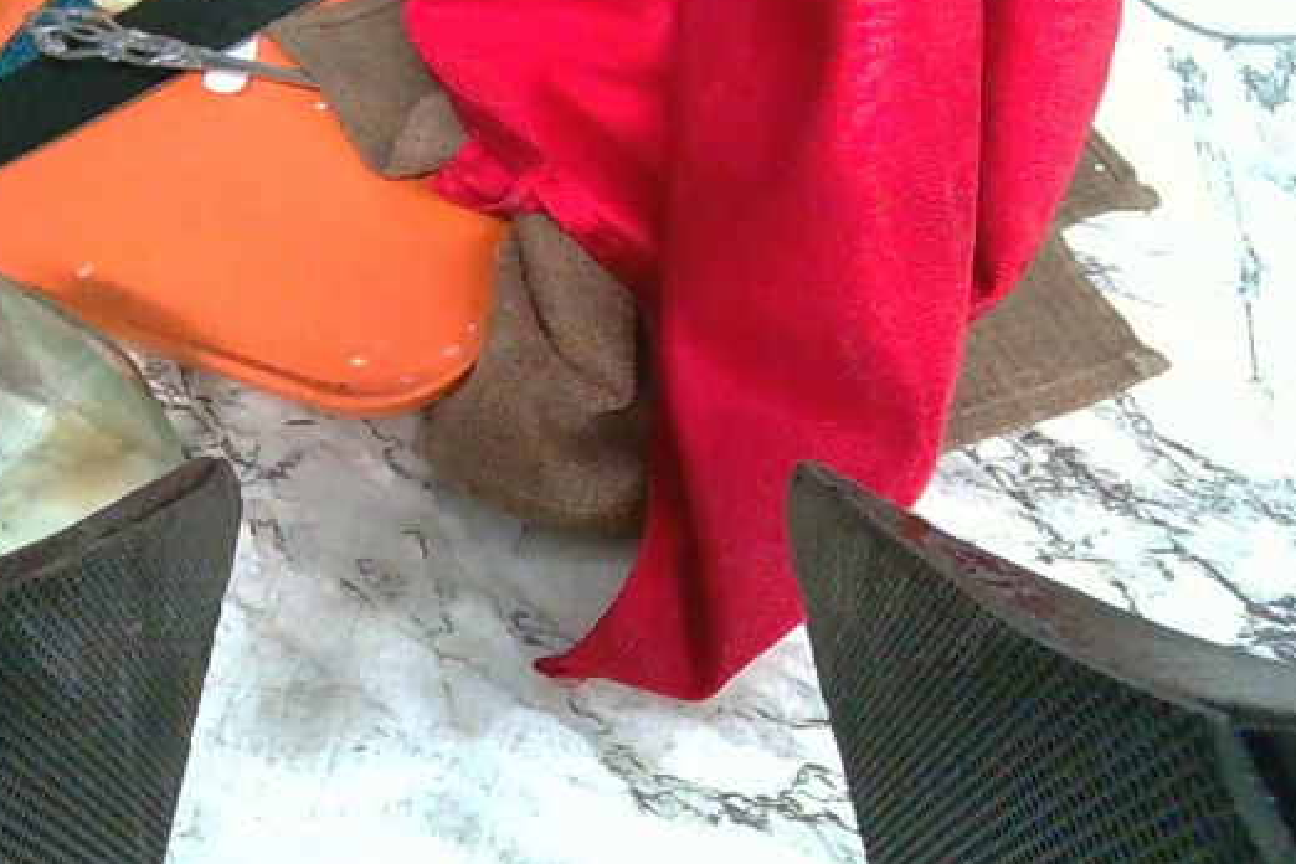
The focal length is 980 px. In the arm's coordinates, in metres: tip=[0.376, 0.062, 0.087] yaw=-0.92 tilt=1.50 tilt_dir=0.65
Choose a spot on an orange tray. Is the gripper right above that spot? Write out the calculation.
Orange tray: pixel (217, 229)
Where the gripper would land: (481, 662)
Error right in the image ≈ -0.079 m
Error up in the image ≈ 0.124 m
Image right, in the arm's axes = (cos(yaw), sin(yaw)) = (cos(-0.92), sin(-0.92)) = (0.606, -0.796)
Image up, in the arm's axes = (-sin(yaw), cos(yaw)) = (0.796, 0.606)
Move = error right × image right + error up × image up = -0.079 × (0.606, -0.796) + 0.124 × (0.796, 0.606) = (0.051, 0.138) m
Target = tip + move = (0.376, 0.062) + (0.051, 0.138) = (0.427, 0.200) m
Length of the move = √(0.051² + 0.138²) = 0.147 m
Lined up (within 0.02 m)? 0.147 ≥ 0.02, so no
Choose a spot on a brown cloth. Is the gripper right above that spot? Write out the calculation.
Brown cloth: pixel (537, 435)
Where the gripper would land: (481, 662)
Error right in the image ≈ 0.013 m
Error up in the image ≈ 0.043 m
Image right, in the arm's axes = (cos(yaw), sin(yaw)) = (cos(-0.92), sin(-0.92)) = (0.606, -0.796)
Image up, in the arm's axes = (-sin(yaw), cos(yaw)) = (0.796, 0.606)
Move = error right × image right + error up × image up = 0.013 × (0.606, -0.796) + 0.043 × (0.796, 0.606) = (0.042, 0.016) m
Target = tip + move = (0.376, 0.062) + (0.042, 0.016) = (0.418, 0.078) m
Length of the move = √(0.042² + 0.016²) = 0.045 m
Lined up (within 0.02 m)? 0.045 ≥ 0.02, so no
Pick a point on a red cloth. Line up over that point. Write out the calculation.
Red cloth: pixel (763, 23)
Where the gripper would land: (481, 662)
Error right in the image ≈ 0.059 m
Error up in the image ≈ 0.106 m
Image right, in the arm's axes = (cos(yaw), sin(yaw)) = (cos(-0.92), sin(-0.92)) = (0.606, -0.796)
Image up, in the arm's axes = (-sin(yaw), cos(yaw)) = (0.796, 0.606)
Move = error right × image right + error up × image up = 0.059 × (0.606, -0.796) + 0.106 × (0.796, 0.606) = (0.120, 0.017) m
Target = tip + move = (0.376, 0.062) + (0.120, 0.017) = (0.496, 0.079) m
Length of the move = √(0.120² + 0.017²) = 0.121 m
Lined up to begin with (within 0.02 m)? 0.121 ≥ 0.02, so no
